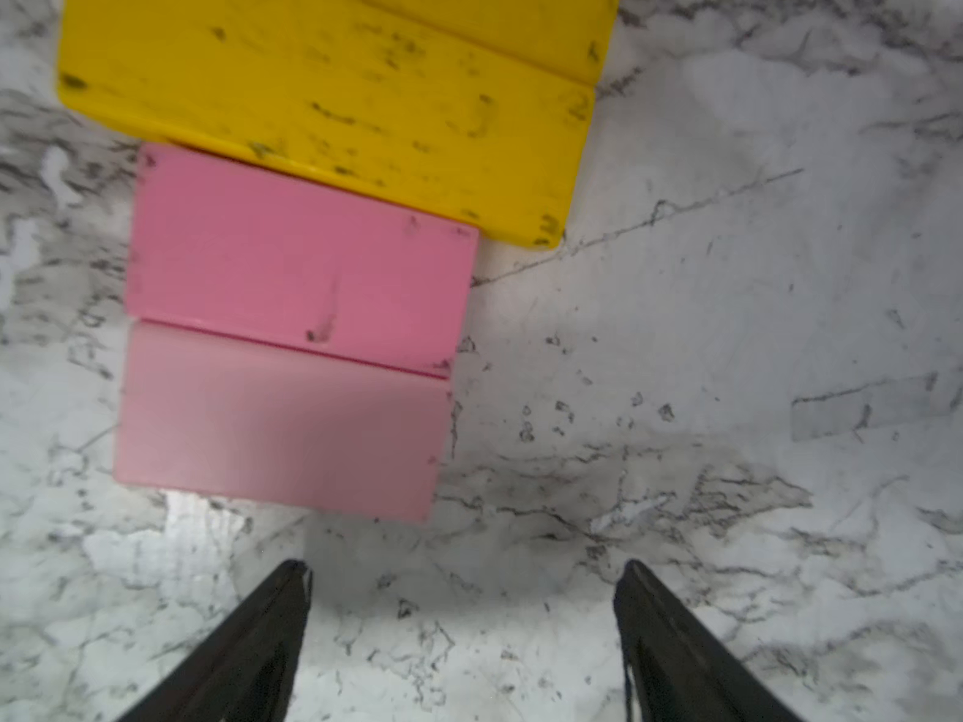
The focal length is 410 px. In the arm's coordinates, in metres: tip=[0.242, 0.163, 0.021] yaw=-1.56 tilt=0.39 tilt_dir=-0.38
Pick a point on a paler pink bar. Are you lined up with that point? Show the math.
Paler pink bar: pixel (280, 426)
Going straight down, the gripper lands at: (462, 564)
Error right in the image ≈ -0.039 m
Error up in the image ≈ 0.038 m
Image right, in the arm's axes = (cos(yaw), sin(yaw)) = (cos(-1.56), sin(-1.56)) = (0.011, -1.000)
Image up, in the arm's axes = (-sin(yaw), cos(yaw)) = (1.000, 0.011)
Move = error right · image right + error up · image up = -0.039 · (0.011, -1.000) + 0.038 · (1.000, 0.011) = (0.038, 0.039) m
Goal = tip + move = (0.242, 0.163) + (0.038, 0.039) = (0.280, 0.202) m
Distance to move = √(0.038² + 0.039²) = 0.054 m
Lined up (within 0.02 m)? 0.054 ≥ 0.02, so no
